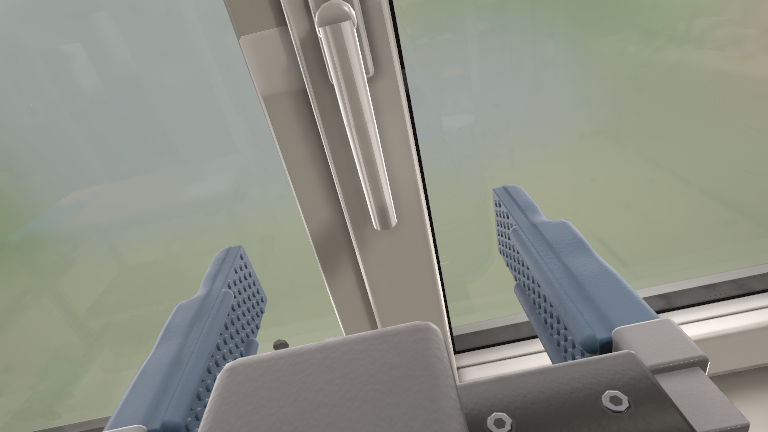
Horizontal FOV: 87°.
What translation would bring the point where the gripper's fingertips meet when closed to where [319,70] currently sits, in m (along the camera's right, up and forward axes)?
(-0.036, 0.103, 0.096)

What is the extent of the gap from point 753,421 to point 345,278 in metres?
0.43

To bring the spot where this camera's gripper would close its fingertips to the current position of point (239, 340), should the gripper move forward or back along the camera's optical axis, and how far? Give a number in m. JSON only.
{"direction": "back", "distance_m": 0.025}

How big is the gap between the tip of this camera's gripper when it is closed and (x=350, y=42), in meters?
0.11

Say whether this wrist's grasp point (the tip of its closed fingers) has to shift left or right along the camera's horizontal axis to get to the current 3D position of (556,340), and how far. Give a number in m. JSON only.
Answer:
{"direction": "right", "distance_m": 0.051}

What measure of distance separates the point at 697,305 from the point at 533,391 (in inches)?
18.39

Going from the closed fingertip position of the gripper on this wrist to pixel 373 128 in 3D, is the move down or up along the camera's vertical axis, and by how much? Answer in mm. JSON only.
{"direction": "up", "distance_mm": 60}

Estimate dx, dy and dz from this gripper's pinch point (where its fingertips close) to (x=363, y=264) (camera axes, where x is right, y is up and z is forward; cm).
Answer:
(-1.2, -2.7, 16.8)

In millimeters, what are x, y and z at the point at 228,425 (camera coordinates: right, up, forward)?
(-18, -24, 47)

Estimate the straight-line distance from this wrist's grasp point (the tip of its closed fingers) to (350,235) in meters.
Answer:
0.18

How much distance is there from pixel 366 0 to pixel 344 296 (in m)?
0.24

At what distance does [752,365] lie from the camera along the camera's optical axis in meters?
0.41

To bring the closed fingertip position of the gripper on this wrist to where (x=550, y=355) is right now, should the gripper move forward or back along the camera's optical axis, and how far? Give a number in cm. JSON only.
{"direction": "back", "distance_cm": 4.7}

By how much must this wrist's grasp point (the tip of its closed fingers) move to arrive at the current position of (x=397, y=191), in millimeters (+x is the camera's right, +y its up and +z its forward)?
(14, 30, 139)

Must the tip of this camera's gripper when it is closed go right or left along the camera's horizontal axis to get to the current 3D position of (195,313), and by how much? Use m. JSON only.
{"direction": "left", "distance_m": 0.051}

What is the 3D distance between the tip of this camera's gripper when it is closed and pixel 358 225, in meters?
0.15

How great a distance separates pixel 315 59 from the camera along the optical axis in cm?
25.0

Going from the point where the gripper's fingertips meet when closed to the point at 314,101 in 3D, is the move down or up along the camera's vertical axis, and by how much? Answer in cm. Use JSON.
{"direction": "up", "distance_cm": 8.6}

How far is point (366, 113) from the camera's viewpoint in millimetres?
218

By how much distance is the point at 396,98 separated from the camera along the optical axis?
0.27m
